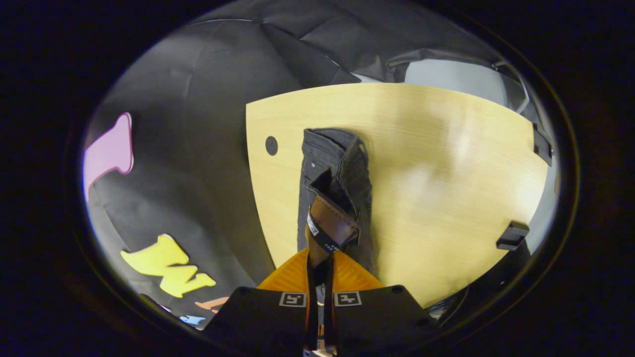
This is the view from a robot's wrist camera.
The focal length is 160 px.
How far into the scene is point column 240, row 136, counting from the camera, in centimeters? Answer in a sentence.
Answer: From the lens, point column 240, row 136 is about 42.2 centimeters away.
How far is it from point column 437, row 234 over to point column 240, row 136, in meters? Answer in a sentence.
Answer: A straight line from point column 437, row 234 to point column 240, row 136 would be 0.551 meters long.
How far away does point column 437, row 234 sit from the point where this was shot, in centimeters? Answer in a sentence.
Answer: Relative to the camera, point column 437, row 234 sits at a depth of 19.9 centimeters.
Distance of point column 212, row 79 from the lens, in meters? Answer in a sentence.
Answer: The camera is separated from point column 212, row 79 by 0.275 meters.
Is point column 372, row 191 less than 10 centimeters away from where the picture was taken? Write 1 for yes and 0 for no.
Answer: 0
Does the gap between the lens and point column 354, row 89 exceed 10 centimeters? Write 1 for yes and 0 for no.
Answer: 1
